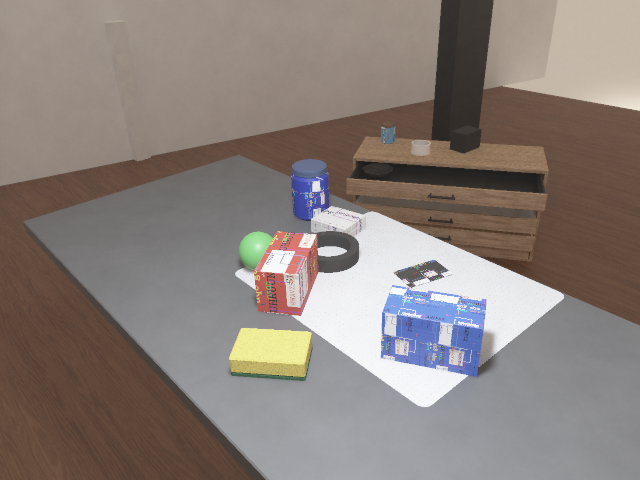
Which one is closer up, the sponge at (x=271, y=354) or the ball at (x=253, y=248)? the sponge
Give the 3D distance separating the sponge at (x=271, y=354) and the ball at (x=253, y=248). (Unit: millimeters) 240 millimetres
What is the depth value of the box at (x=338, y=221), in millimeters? 1024 millimetres
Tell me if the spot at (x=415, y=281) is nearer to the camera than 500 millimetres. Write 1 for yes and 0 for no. 0
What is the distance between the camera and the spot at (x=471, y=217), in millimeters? 2465 millimetres
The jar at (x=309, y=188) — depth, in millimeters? 1053 millimetres
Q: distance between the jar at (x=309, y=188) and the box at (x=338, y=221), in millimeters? 90 millimetres
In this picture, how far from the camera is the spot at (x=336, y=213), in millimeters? 1053 millimetres
